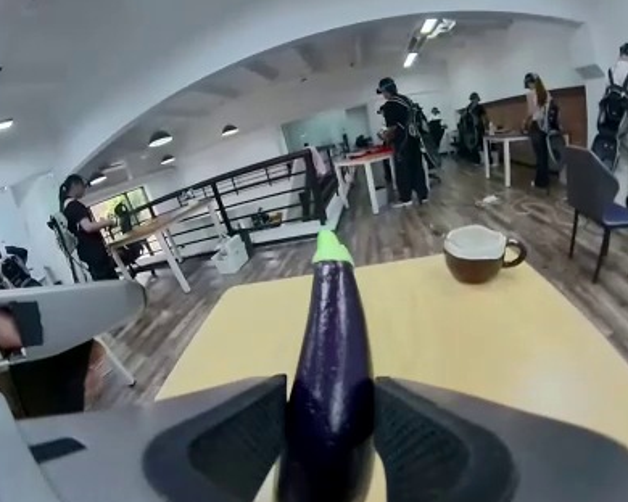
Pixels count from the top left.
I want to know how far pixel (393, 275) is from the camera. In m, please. 0.431 metres
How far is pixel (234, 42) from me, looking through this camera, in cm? 217.1 centimetres
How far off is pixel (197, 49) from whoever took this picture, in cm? 224.6 centimetres
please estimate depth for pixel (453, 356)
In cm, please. 25.0 centimetres
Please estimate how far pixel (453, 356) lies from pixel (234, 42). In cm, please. 326.3 centimetres
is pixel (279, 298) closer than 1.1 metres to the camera yes
